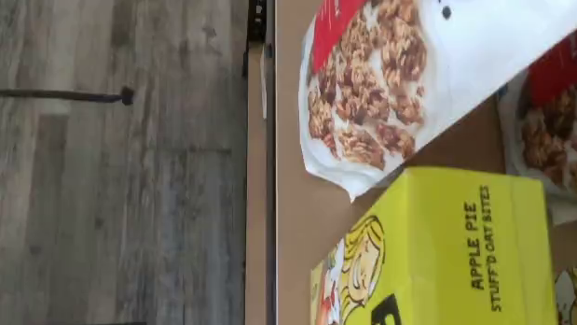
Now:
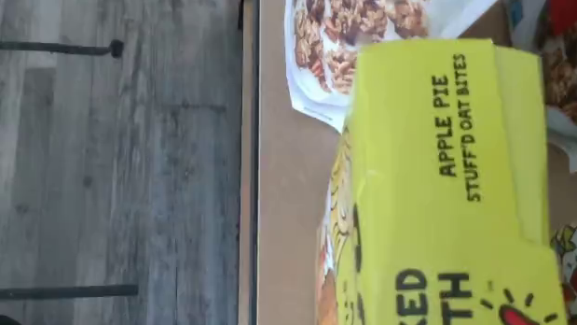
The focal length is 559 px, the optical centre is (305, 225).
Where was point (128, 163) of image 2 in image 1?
[137, 205]
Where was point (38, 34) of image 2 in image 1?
[52, 82]
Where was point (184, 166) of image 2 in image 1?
[191, 207]
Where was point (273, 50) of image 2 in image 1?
[288, 120]
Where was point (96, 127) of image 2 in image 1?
[107, 170]
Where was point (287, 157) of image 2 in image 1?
[302, 214]
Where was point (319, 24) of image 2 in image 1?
[330, 106]
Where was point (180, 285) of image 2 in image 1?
[187, 322]
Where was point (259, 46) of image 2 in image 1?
[276, 116]
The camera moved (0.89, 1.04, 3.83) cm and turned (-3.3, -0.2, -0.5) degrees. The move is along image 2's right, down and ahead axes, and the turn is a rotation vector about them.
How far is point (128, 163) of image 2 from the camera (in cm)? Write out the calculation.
Same point in image 1: (137, 205)
Lens distortion: small
With the camera's turn undone = (137, 205) rotated by (3.3, 0.2, 0.5) degrees = (139, 171)
Parallax in x = 139 - 128 = 11 px
Pixels from centre = 139 - 305 = -166 px
Depth = (focal length × move right - pixels from centre × move ahead) / parallax = (559 × 0.89 - (-166) × 3.83) / 11 = (497.51 - (-635.78)) / 11 = 1133.29 / 11 = 103.0 cm
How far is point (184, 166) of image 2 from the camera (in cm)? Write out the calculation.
Same point in image 1: (191, 207)
Lens distortion: small
With the camera's turn undone = (191, 207) rotated by (3.3, 0.2, 0.5) degrees = (193, 174)
Parallax in x = 193 - 184 = 9 px, too small to triangulate
Depth by eye ≈ 104.8 cm
